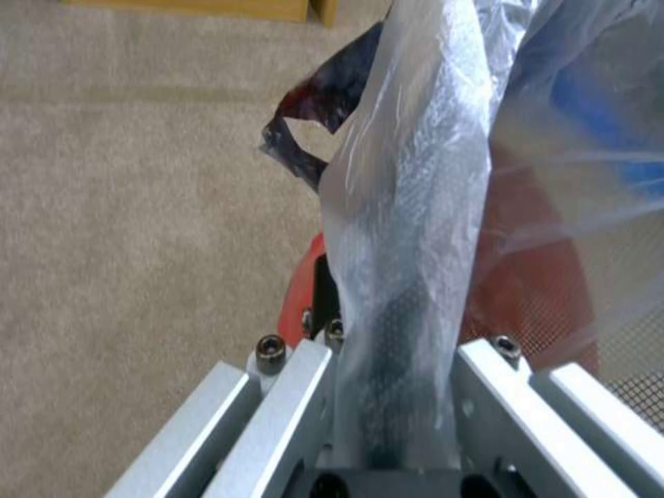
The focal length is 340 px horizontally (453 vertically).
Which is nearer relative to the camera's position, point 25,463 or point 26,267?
point 25,463

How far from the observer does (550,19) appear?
132 millimetres

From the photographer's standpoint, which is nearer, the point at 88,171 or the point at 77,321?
the point at 77,321

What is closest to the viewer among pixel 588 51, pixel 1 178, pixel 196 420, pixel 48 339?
pixel 196 420

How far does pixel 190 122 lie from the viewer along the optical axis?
0.665 metres

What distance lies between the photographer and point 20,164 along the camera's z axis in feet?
1.703

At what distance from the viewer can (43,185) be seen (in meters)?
0.513

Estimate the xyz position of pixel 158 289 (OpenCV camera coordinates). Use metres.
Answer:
(-0.252, 0.045, 0.486)

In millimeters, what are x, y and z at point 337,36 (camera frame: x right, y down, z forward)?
(15, -474, 1004)

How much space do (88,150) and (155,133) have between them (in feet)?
0.358

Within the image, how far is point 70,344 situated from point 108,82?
421mm

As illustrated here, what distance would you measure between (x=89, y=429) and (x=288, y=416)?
0.435 metres

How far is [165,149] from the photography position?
24.20 inches

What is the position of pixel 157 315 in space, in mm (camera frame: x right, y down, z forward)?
(-243, 71, 468)

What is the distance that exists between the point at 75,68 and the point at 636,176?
2.762 ft

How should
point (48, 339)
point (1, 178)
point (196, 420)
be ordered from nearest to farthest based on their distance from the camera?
point (196, 420), point (48, 339), point (1, 178)

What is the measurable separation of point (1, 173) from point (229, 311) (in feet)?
1.249

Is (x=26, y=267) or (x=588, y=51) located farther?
(x=26, y=267)

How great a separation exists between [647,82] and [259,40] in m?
0.872

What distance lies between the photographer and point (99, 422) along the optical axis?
39.2 cm

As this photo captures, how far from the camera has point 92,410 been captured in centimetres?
39.6

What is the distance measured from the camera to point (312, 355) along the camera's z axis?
0.289 ft

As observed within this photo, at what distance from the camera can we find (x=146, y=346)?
17.52 inches
